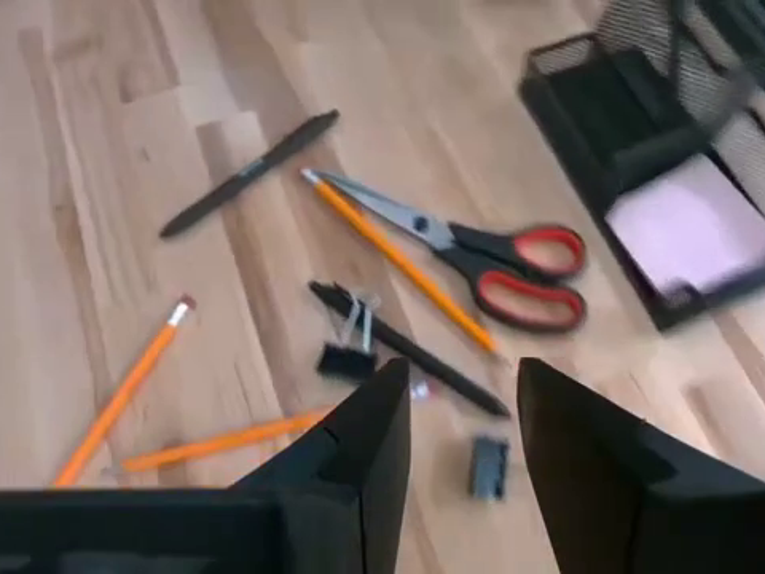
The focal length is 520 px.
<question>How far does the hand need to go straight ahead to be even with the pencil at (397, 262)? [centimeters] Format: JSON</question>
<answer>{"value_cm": 21.3}</answer>
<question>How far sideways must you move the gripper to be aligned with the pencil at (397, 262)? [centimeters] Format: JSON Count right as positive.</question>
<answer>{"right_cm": -2.7}</answer>
